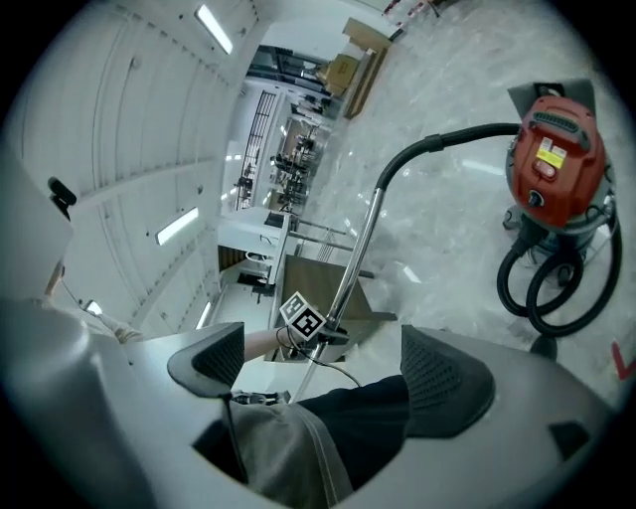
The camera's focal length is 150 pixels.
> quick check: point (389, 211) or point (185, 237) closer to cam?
Point (389, 211), by the look of it.
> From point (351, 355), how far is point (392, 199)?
That's roughly 1404mm.
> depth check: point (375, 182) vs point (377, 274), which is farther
Point (375, 182) lies farther out.
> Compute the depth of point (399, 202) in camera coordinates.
1079mm, roughly.
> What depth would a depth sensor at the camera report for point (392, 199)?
It's about 1176mm away.
